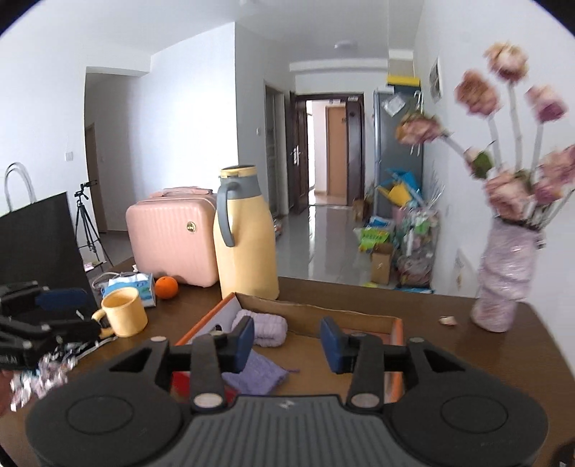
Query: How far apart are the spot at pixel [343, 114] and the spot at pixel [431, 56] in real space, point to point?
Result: The distance is about 2.87 meters.
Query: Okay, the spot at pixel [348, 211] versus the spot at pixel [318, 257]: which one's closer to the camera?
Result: The spot at pixel [318, 257] is closer to the camera.
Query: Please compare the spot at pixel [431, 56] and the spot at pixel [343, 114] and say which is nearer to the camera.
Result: The spot at pixel [431, 56], it seems.
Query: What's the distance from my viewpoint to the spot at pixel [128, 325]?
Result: That's 0.49 meters.
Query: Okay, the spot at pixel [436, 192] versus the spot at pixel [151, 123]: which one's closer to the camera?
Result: The closer one is the spot at pixel [436, 192].
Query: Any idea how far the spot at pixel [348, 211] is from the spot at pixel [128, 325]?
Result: Somewhere around 4.35 meters.
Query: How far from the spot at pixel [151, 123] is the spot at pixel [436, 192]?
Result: ~3.37 meters
